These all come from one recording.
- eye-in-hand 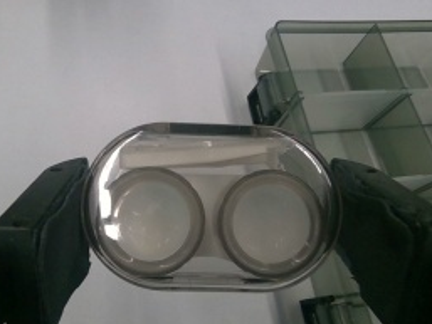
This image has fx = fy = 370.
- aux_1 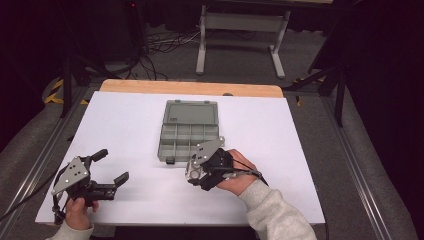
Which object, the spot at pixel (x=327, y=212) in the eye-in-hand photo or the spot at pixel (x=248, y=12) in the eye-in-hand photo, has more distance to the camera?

spot at pixel (x=248, y=12) in the eye-in-hand photo

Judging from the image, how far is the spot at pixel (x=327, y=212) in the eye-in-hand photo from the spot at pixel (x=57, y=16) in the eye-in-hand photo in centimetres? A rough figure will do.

22

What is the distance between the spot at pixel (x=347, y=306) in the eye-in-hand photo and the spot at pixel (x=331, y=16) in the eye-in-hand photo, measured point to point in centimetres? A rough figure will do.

21

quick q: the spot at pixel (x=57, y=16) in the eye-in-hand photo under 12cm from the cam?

Nope

